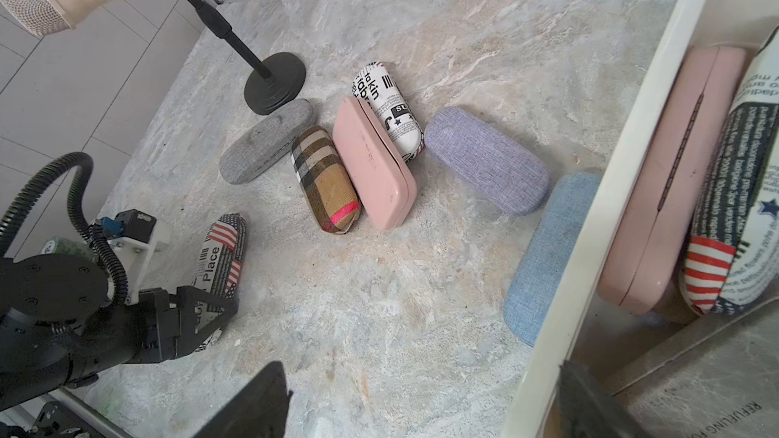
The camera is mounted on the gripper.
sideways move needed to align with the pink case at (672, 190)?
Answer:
5.6 inches to the right
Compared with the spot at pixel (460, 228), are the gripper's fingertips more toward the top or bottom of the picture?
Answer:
bottom
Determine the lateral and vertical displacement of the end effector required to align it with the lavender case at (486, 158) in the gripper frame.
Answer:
2.8 inches to the right; 2.0 inches down
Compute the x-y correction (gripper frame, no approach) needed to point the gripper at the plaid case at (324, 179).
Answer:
4.7 inches to the left; 3.7 inches down
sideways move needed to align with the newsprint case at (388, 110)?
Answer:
1.6 inches to the left
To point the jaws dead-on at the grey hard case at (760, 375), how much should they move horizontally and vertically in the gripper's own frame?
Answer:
6.9 inches to the right; 2.7 inches down
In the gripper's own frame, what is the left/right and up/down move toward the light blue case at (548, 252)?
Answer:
4.5 inches to the right; 3.7 inches down
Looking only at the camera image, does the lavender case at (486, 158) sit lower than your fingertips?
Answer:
no
